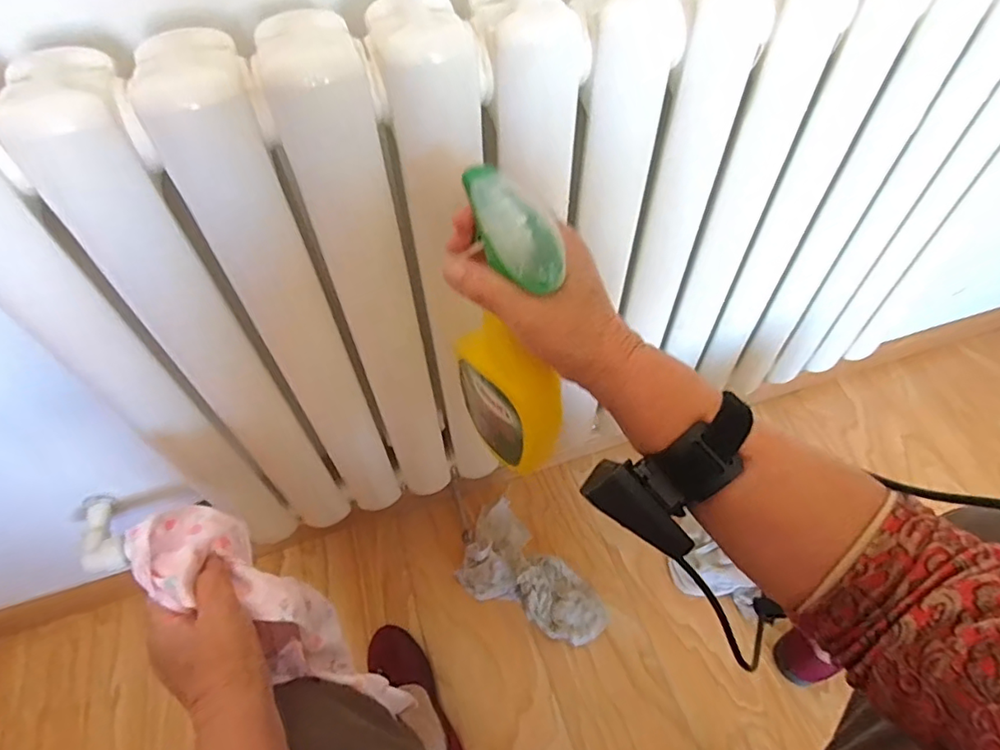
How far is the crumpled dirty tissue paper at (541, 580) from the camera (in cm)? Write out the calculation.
Endpoints: (478, 517), (594, 640)
True size ~ 27.4 cm
Apparent size = sqrt((594 - 478)**2 + (640 - 517)**2) = 169 px
Focal length ~ 560 px
Distance from the camera = focal length * true size / apparent size = 560 * 27.4 / 169 = 90.8 cm
